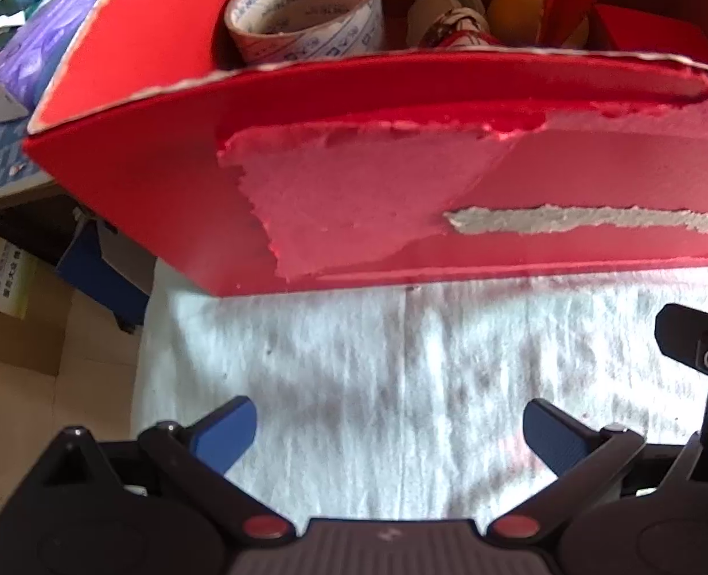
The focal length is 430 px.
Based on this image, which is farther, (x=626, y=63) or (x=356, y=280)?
(x=356, y=280)

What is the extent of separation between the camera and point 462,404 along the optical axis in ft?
0.546

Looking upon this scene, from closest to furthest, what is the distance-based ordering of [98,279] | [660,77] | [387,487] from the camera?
[660,77] < [387,487] < [98,279]

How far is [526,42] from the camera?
17.6cm

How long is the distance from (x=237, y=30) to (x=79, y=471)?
19.3 centimetres

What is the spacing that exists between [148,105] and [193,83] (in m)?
0.011

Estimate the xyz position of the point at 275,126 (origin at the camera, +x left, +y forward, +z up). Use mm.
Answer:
(16, 82, 33)

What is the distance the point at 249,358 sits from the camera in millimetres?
187

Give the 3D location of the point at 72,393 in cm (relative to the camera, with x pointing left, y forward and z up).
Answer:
(84.3, 103.5, -30.4)

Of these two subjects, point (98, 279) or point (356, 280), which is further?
point (98, 279)

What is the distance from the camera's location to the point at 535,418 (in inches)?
4.64

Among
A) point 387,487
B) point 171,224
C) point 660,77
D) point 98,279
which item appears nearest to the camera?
point 660,77

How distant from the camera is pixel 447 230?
0.131 meters

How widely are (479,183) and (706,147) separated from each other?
64 mm

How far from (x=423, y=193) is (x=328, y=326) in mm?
93

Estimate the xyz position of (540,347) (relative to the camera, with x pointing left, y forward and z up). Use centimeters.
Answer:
(-7.9, 16.7, -2.5)

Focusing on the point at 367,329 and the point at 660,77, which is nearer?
the point at 660,77

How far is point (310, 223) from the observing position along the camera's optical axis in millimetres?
125

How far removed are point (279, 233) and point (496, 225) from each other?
0.224 feet

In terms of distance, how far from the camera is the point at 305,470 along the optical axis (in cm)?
16.9

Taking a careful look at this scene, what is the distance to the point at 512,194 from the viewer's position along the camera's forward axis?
0.109m

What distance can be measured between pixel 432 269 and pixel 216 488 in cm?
12.2

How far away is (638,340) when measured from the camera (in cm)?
16.0
